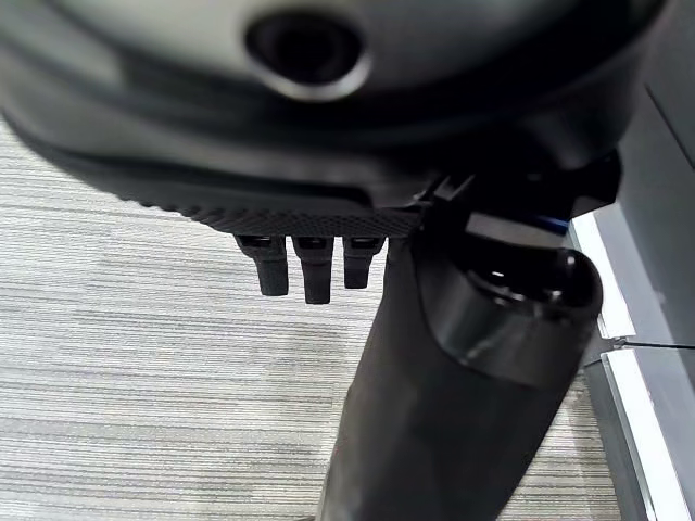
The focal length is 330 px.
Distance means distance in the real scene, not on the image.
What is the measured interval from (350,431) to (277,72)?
0.236 ft

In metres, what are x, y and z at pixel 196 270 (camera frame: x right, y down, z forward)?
(-0.328, -0.005, 0.645)

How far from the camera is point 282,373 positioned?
590mm

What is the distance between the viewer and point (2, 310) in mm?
599

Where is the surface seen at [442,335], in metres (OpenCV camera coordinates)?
(0.013, 0.010, 0.054)

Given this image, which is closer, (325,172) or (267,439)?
(325,172)

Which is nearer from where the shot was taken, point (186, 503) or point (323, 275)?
point (323, 275)

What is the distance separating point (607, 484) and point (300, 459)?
0.52 metres

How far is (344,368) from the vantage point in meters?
0.60

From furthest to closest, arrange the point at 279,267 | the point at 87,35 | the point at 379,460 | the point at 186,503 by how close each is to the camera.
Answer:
1. the point at 186,503
2. the point at 279,267
3. the point at 379,460
4. the point at 87,35

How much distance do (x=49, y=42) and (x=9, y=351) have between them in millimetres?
814

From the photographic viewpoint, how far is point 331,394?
0.58m

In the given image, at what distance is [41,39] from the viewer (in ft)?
0.12

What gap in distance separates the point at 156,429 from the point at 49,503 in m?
0.18

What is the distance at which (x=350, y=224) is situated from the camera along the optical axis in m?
0.07

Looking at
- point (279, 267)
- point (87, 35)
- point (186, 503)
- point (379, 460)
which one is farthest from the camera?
point (186, 503)

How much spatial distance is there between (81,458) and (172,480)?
151 mm

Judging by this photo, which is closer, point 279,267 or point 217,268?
point 279,267

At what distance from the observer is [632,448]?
0.49 metres

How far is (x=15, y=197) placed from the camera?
2.249 feet

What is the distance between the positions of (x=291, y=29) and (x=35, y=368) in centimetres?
79.3

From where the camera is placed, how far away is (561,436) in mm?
579

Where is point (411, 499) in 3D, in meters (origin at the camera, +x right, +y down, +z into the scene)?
(0.010, 0.046, 0.068)
